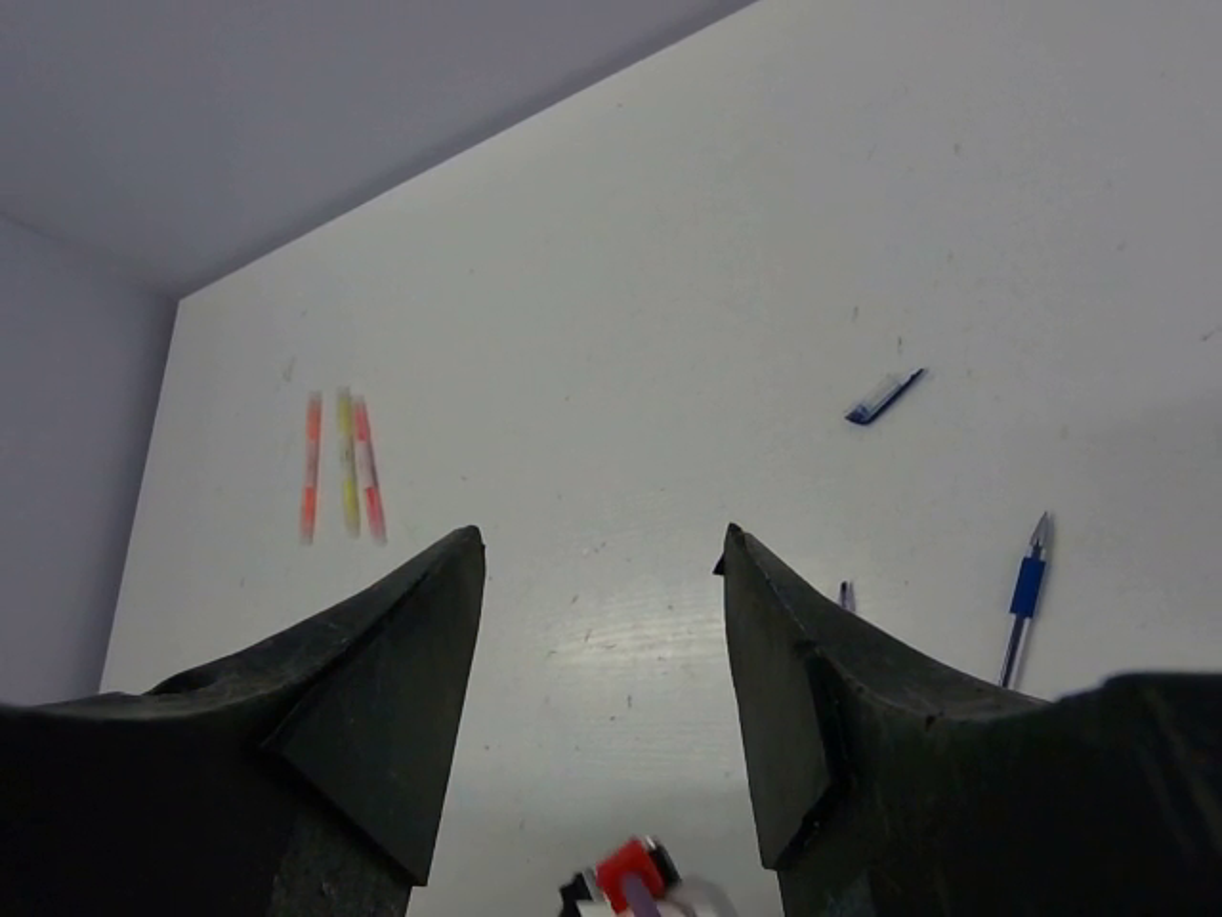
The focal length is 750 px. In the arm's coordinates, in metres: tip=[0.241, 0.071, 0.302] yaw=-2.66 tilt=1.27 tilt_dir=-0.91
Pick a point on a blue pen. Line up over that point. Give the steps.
Blue pen: at (1033, 568)
Where the gripper would land: (919, 659)
Gap right in the picture ≈ 0.061 m
Gap up in the picture ≈ 0.041 m
Picture right, in the arm's axes = (cos(yaw), sin(yaw)) = (cos(-2.66), sin(-2.66)) = (-0.886, -0.463)
Picture up, in the arm's axes = (-sin(yaw), cos(yaw)) = (0.463, -0.886)
Move = gap right * picture right + gap up * picture up = 0.061 * (-0.886, -0.463) + 0.041 * (0.463, -0.886) = (-0.035, -0.065) m
Target = tip + move = (0.241, 0.071) + (-0.035, -0.065) = (0.206, 0.006) m
Distance to move = sqrt((-0.035)^2 + (-0.065)^2) = 0.074 m
Already lined up (within 0.02 m)? 0.074 >= 0.02, so no
